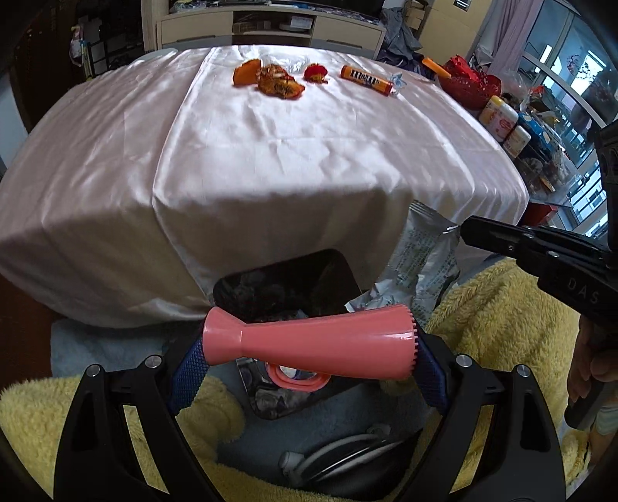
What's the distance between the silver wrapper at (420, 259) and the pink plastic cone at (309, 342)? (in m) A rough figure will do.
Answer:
0.11 meters
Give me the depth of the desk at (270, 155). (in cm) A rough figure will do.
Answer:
21 centimeters
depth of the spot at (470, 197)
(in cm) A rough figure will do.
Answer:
26 centimeters
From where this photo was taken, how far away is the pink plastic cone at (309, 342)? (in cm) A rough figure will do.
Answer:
9 centimeters
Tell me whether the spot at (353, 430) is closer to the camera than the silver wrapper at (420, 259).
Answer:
no
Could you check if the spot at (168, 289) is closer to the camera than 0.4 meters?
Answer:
yes
